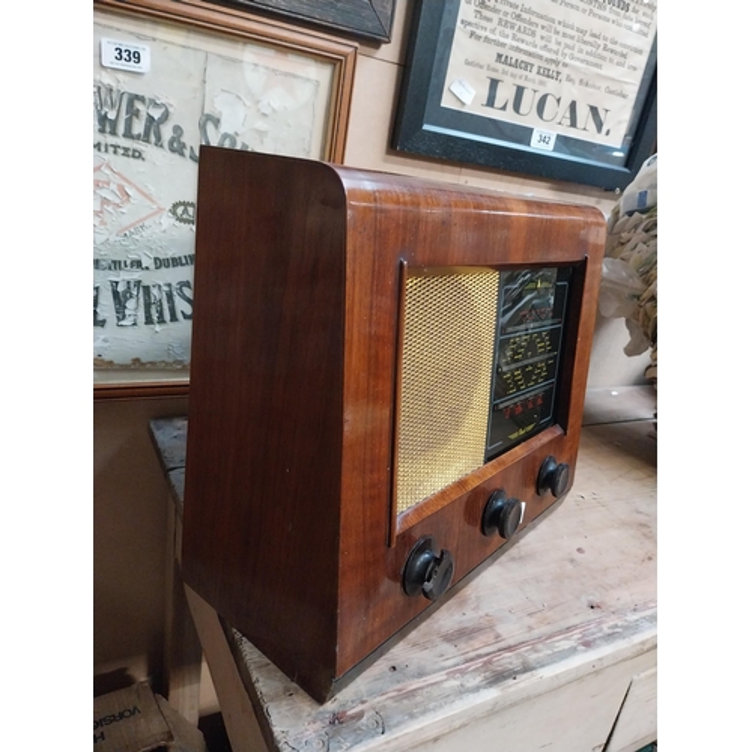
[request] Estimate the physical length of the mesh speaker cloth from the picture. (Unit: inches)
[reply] 8.0
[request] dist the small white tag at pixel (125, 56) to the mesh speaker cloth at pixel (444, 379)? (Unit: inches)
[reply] 19.8
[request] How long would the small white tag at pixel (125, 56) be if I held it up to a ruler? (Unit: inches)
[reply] 2.2
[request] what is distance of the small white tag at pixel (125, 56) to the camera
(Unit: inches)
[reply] 34.2
